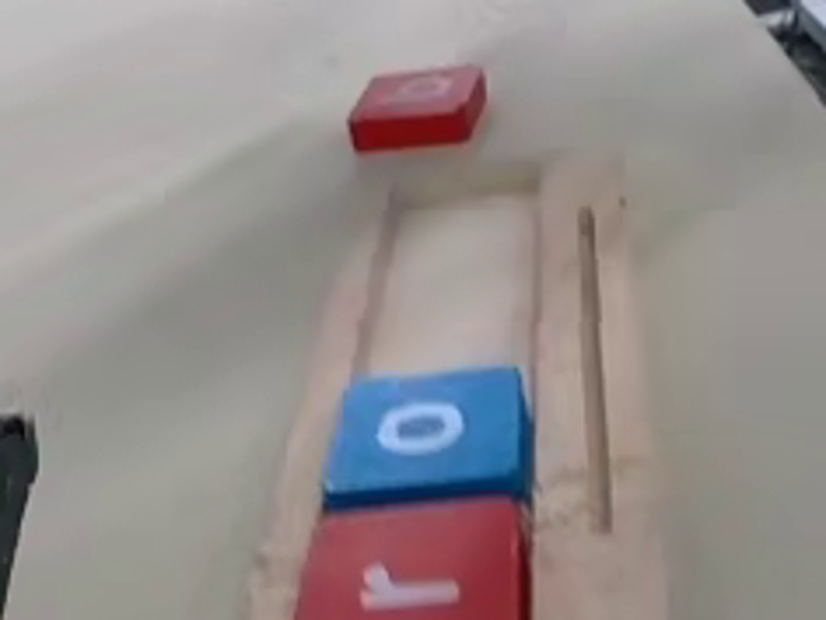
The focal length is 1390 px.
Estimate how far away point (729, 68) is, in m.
0.34
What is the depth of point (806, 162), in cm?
29.4
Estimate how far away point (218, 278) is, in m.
0.30
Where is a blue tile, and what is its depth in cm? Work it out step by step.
Position in the image: (442, 432)
Endpoints: (334, 443), (530, 432)
Apparent span = √((530 − 334)² + (443 − 432)²) = 196 px
Real span ≈ 3.0 cm
Depth = focal length × real span ÷ apparent span = 1390 × 3.0 ÷ 196 = 21.3 cm
